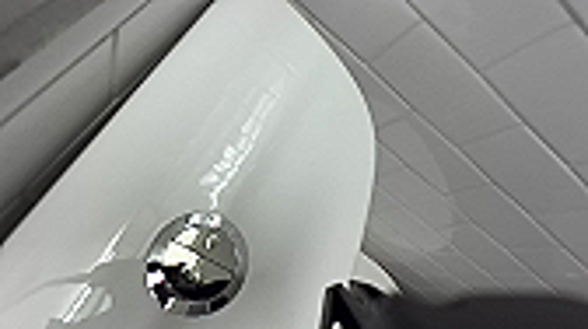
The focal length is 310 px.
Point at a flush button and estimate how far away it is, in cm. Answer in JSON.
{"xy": [197, 253], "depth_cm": 18.9}
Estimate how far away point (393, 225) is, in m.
0.600
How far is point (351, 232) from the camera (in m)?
0.247
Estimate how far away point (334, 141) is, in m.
0.268
